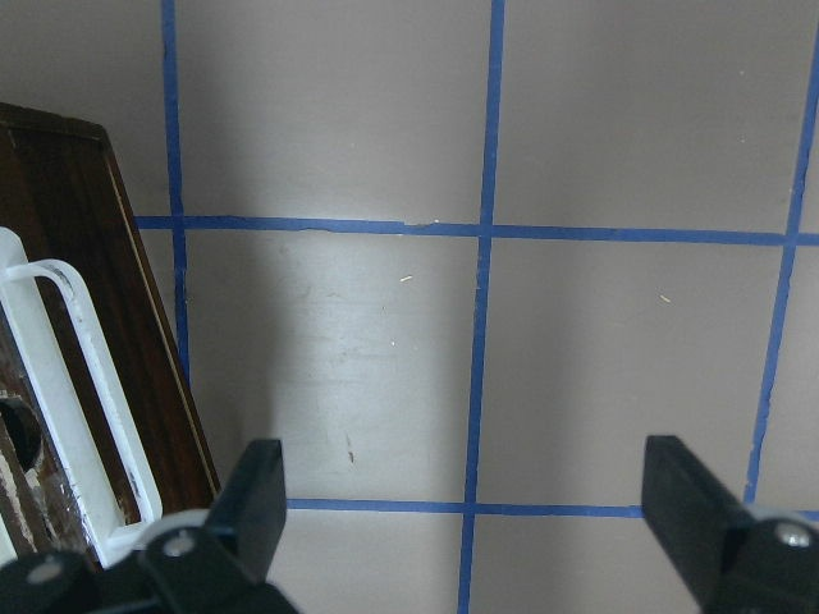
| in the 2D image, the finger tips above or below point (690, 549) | above |
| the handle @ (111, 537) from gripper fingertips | 0.270 meters |
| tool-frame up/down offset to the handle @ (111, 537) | down by 0.126 meters |
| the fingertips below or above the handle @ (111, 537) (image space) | above |
